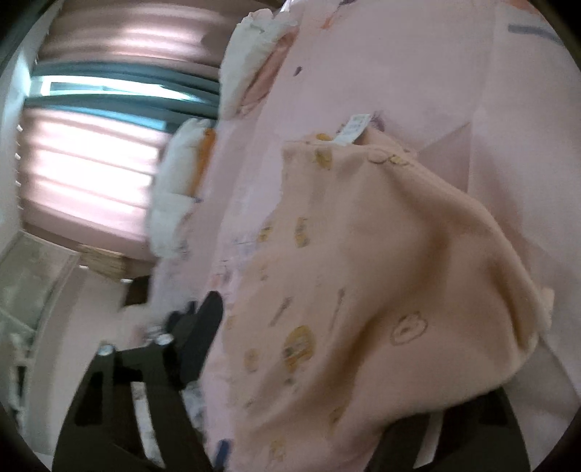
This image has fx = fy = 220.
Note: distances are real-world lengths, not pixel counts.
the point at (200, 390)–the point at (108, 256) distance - 1.27 metres
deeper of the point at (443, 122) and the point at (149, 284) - the point at (149, 284)
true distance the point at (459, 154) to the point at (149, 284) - 1.63 metres
